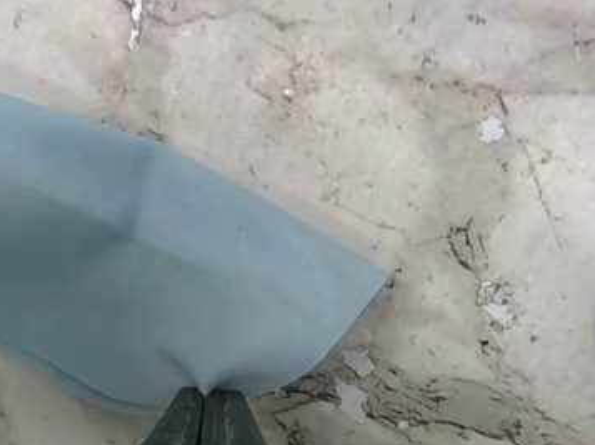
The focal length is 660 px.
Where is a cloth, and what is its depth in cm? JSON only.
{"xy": [85, 260], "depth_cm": 15.1}
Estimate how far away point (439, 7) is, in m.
0.161
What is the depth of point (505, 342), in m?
0.167
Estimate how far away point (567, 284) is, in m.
0.162
